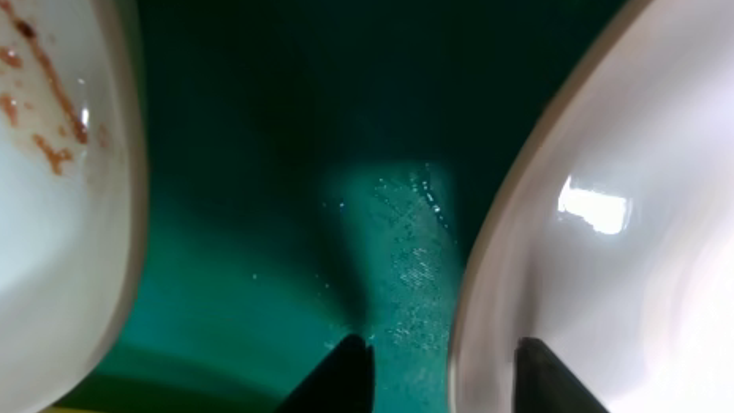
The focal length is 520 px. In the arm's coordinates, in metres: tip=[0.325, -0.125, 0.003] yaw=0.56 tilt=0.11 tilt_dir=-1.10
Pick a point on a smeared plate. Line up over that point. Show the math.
Smeared plate: at (15, 132)
Going straight down, the gripper lands at: (439, 329)
Error right in the picture ≈ -0.060 m
Error up in the picture ≈ 0.047 m
Picture right, in the arm's axes = (cos(yaw), sin(yaw)) = (cos(0.56), sin(0.56)) = (0.847, 0.531)
Picture up, in the arm's axes = (-sin(yaw), cos(yaw)) = (-0.531, 0.847)
Move = error right × picture right + error up × picture up = -0.060 × (0.847, 0.531) + 0.047 × (-0.531, 0.847) = (-0.076, 0.008) m
Target = tip + move = (0.325, -0.125) + (-0.076, 0.008) = (0.249, -0.117) m
Distance to move = √((-0.076)² + 0.008²) = 0.076 m
Lined up to begin with (within 0.02 m)? 0.076 ≥ 0.02, so no
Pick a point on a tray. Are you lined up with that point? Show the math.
Tray: at (331, 83)
Going straight down, the gripper lands at: (439, 329)
Error right in the picture ≈ -0.016 m
Error up in the picture ≈ 0.051 m
Picture right, in the arm's axes = (cos(yaw), sin(yaw)) = (cos(0.56), sin(0.56)) = (0.847, 0.531)
Picture up, in the arm's axes = (-sin(yaw), cos(yaw)) = (-0.531, 0.847)
Move = error right × picture right + error up × picture up = -0.016 × (0.847, 0.531) + 0.051 × (-0.531, 0.847) = (-0.041, 0.035) m
Target = tip + move = (0.325, -0.125) + (-0.041, 0.035) = (0.284, -0.090) m
Distance to move = √((-0.041)² + 0.035²) = 0.054 m
Lined up (within 0.02 m)? 0.054 ≥ 0.02, so no
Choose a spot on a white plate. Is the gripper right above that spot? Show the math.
White plate: at (726, 179)
Going straight down, the gripper lands at: (439, 329)
Error right in the picture ≈ 0.044 m
Error up in the picture ≈ 0.037 m
Picture right, in the arm's axes = (cos(yaw), sin(yaw)) = (cos(0.56), sin(0.56)) = (0.847, 0.531)
Picture up, in the arm's axes = (-sin(yaw), cos(yaw)) = (-0.531, 0.847)
Move = error right × picture right + error up × picture up = 0.044 × (0.847, 0.531) + 0.037 × (-0.531, 0.847) = (0.018, 0.055) m
Target = tip + move = (0.325, -0.125) + (0.018, 0.055) = (0.343, -0.070) m
Distance to move = √(0.018² + 0.055²) = 0.058 m
Lined up (within 0.02 m)? 0.058 ≥ 0.02, so no
